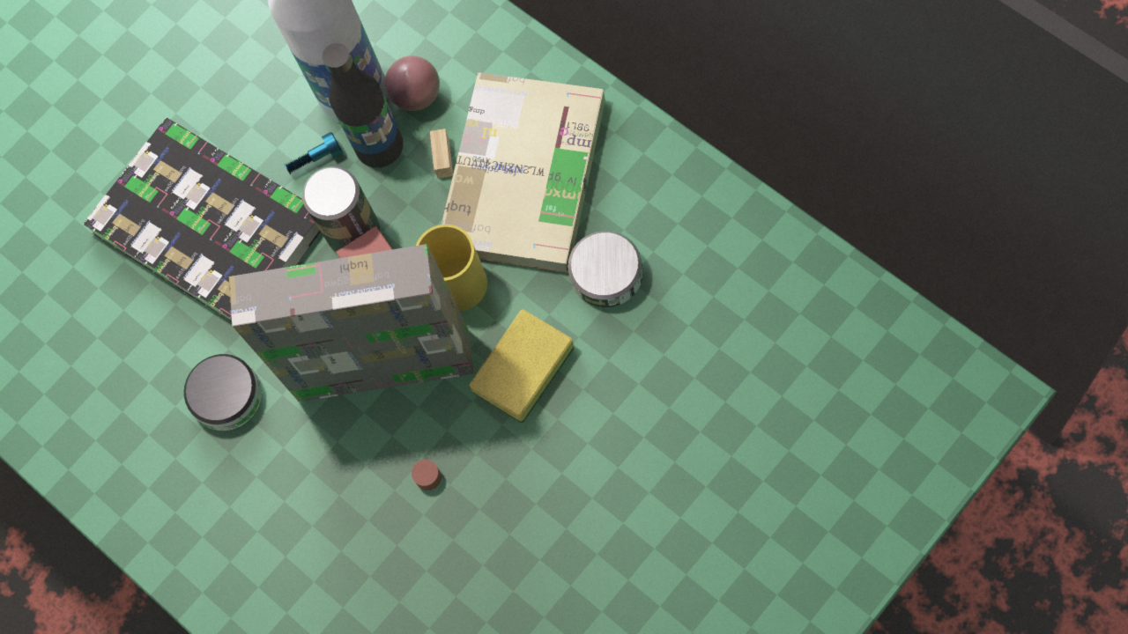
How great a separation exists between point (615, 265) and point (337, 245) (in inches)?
12.95

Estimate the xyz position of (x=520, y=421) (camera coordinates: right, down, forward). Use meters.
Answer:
(-0.050, 0.119, 1.936)

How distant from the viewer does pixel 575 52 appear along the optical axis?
209.2 centimetres

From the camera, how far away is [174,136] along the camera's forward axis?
207.7 centimetres

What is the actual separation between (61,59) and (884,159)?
1048mm

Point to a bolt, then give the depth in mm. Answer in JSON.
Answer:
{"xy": [316, 153], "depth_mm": 2058}

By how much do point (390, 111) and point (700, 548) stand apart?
0.629 meters

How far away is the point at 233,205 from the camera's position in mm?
2038

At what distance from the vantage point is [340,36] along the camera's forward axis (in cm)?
190.9

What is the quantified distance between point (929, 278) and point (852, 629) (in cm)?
67.2

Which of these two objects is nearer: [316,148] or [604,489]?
[604,489]

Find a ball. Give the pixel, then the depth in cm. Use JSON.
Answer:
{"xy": [411, 83], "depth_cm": 203.1}

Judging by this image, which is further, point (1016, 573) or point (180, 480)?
point (1016, 573)

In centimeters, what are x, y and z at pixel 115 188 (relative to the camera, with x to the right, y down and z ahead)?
(-54.2, -15.5, 206.2)

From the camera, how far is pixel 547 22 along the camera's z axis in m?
2.594

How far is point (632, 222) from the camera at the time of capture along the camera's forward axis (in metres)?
2.009

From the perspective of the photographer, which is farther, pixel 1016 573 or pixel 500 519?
pixel 1016 573

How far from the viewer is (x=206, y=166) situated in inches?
81.07

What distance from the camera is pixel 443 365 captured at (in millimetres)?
1925
